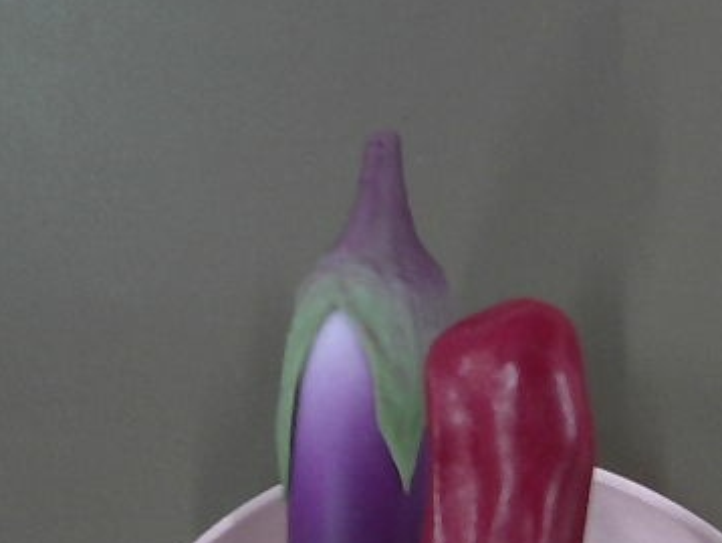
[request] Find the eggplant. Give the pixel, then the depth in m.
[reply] column 347, row 529, 0.188 m
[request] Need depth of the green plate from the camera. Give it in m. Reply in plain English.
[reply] No green plate in view, so I can't say.
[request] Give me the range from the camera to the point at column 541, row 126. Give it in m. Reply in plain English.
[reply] I'd say 0.257 m.
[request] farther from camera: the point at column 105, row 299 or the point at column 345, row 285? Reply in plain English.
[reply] The point at column 105, row 299 is further away.
